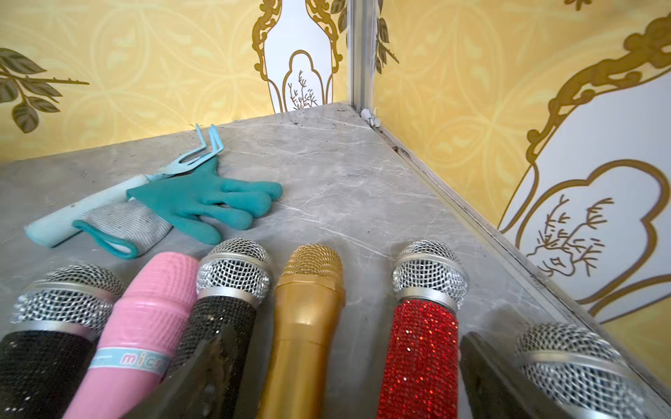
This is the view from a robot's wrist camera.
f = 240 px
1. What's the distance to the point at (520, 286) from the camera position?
The depth is 20 cm.
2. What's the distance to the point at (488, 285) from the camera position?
The depth is 20 cm.
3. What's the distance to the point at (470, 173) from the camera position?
The depth is 32 cm.
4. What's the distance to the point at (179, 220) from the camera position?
The depth is 23 cm.
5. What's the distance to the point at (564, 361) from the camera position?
The depth is 12 cm.
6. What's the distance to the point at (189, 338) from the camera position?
The depth is 13 cm.
